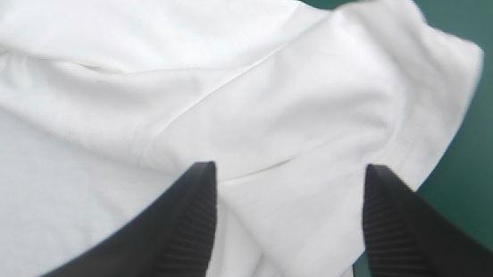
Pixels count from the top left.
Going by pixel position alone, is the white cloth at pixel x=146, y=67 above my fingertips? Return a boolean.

True.

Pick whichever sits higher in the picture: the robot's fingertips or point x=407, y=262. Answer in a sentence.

In the picture, the robot's fingertips appear higher than point x=407, y=262.

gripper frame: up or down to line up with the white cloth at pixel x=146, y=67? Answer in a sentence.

In the end effector's frame, the vertical direction toward the white cloth at pixel x=146, y=67 is down.

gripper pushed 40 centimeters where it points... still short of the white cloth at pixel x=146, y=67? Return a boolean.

False

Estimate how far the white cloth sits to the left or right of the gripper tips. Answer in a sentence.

Relative to the jaws, the side-to-side position of the white cloth is 9.6 centimeters left.

